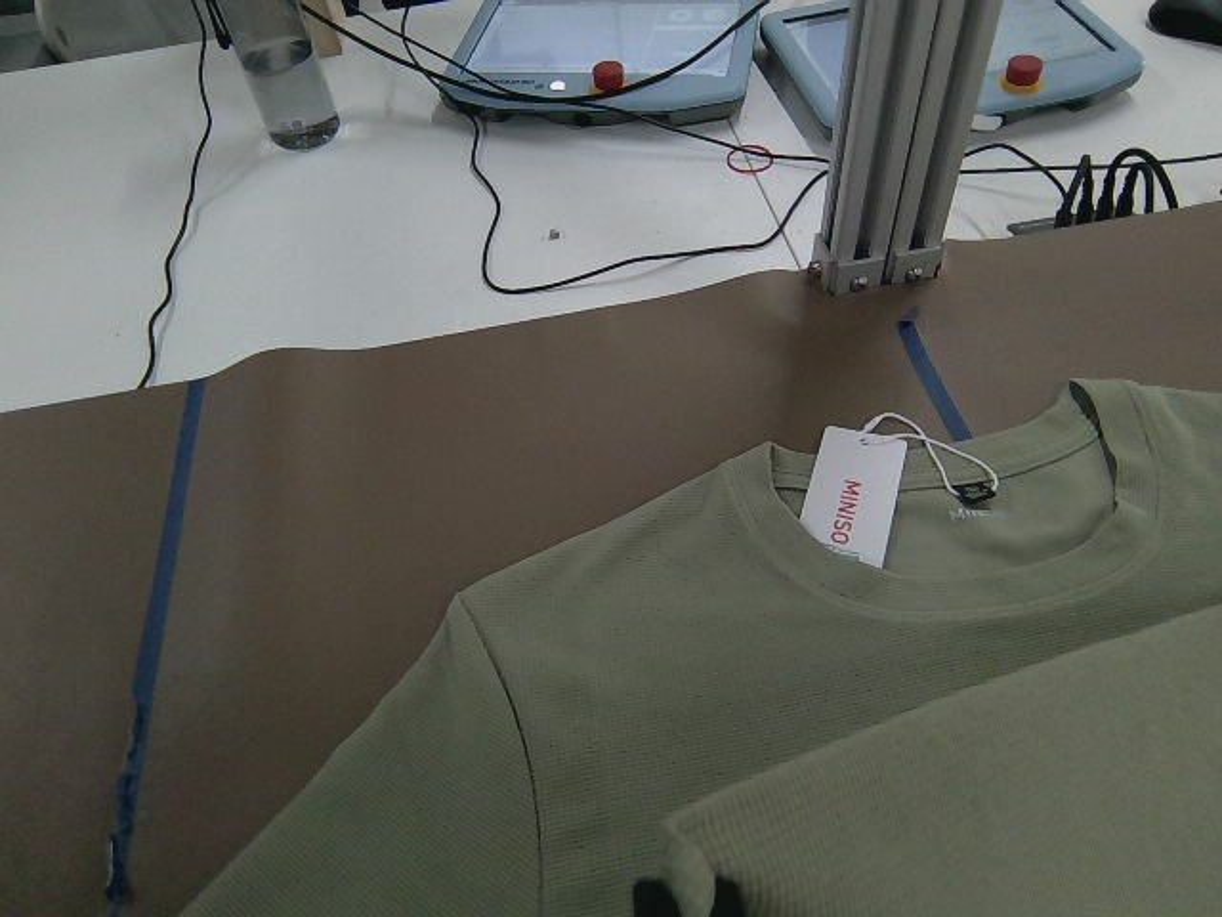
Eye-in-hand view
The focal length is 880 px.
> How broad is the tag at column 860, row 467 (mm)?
To fit around the tag at column 860, row 467, the fingers should spread 40 mm.
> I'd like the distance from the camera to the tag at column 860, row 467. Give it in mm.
In this image, the depth of the tag at column 860, row 467 is roughly 433 mm.
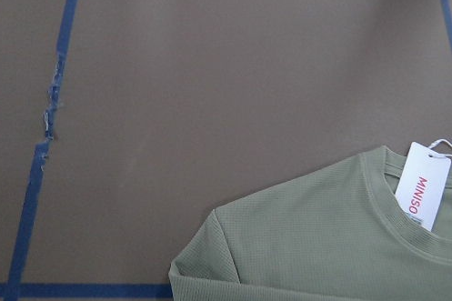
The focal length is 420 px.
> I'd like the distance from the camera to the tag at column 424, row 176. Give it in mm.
In this image, the depth of the tag at column 424, row 176 is roughly 387 mm.
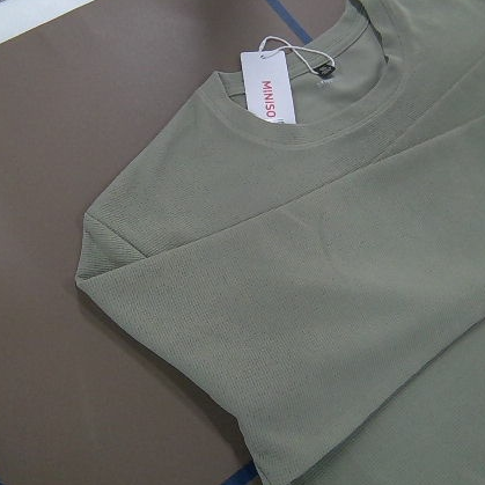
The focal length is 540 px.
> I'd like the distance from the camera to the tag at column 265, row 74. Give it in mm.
In this image, the depth of the tag at column 265, row 74 is roughly 477 mm.
